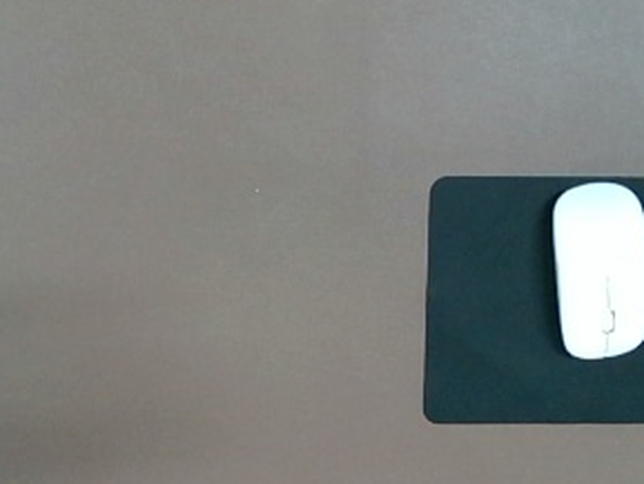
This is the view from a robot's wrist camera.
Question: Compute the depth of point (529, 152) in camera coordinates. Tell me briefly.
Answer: That's 55 centimeters.

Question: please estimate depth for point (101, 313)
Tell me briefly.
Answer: That's 55 centimeters.

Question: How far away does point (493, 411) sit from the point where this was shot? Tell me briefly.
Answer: Around 57 centimeters.

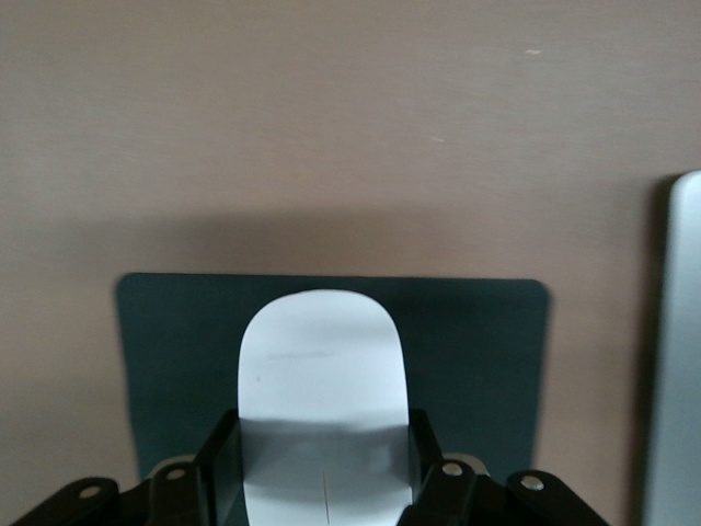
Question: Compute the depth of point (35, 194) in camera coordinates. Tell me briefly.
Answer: That's 19 centimeters.

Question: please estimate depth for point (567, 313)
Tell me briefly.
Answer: That's 19 centimeters.

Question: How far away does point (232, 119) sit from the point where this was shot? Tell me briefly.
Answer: Around 18 centimeters.

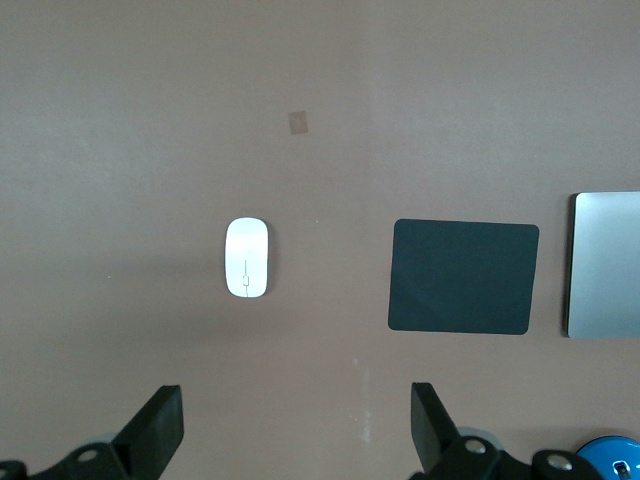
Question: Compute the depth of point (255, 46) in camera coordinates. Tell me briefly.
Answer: That's 51 centimeters.

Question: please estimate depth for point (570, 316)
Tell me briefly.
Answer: That's 56 centimeters.

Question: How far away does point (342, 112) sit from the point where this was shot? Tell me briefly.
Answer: Around 52 centimeters.

